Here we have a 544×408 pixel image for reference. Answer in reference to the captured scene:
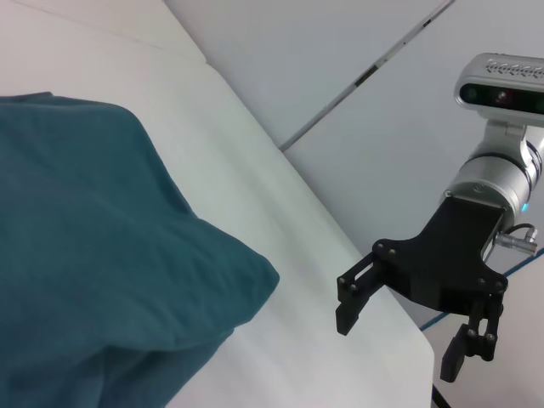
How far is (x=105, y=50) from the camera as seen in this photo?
566 millimetres

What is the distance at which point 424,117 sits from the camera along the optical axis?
77.4 cm

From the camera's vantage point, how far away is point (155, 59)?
66.8 centimetres

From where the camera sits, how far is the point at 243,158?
0.686m

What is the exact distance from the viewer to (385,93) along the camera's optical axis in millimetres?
788

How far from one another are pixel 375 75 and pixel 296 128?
148 mm

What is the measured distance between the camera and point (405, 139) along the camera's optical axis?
789 mm

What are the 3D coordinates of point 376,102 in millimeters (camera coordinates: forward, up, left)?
(795, 161, -169)

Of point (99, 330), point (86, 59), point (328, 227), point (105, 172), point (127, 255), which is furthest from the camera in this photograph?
point (328, 227)

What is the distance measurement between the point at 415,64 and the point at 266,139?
0.249 meters

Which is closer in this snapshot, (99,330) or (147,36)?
(99,330)

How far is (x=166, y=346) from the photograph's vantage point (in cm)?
25.0

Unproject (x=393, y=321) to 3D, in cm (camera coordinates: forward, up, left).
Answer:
(72.6, -16.0, -17.8)

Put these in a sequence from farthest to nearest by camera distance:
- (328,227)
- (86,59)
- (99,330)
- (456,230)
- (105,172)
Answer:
(328,227) > (86,59) > (456,230) > (105,172) > (99,330)

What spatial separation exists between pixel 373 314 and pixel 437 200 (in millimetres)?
219

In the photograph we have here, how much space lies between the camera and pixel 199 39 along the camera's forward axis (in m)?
0.878

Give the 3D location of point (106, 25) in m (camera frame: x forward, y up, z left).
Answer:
(0.616, 0.215, 0.188)

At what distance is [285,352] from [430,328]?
47.1 cm

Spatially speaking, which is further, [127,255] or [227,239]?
[227,239]

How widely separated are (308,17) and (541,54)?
0.336 m

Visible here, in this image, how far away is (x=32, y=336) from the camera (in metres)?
0.200

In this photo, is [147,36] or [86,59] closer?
[86,59]

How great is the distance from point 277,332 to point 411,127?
1.484 feet
